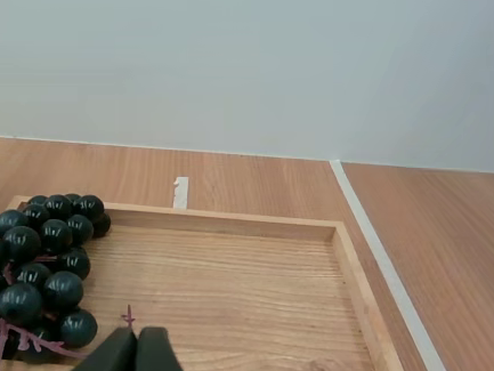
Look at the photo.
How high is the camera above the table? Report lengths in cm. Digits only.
21.8
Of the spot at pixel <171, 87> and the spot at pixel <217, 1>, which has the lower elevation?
spot at pixel <171, 87>
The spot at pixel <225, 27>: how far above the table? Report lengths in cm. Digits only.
12.8
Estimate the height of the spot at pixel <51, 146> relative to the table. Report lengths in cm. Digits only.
0.0
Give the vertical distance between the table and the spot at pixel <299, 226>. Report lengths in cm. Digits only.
2.1
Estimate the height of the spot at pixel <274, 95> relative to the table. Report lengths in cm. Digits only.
6.7
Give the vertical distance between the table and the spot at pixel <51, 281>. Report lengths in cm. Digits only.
5.5
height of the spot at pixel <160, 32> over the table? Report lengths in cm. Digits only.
11.9
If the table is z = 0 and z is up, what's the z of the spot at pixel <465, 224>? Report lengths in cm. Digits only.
0.0
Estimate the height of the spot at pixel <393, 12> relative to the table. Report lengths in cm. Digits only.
15.2
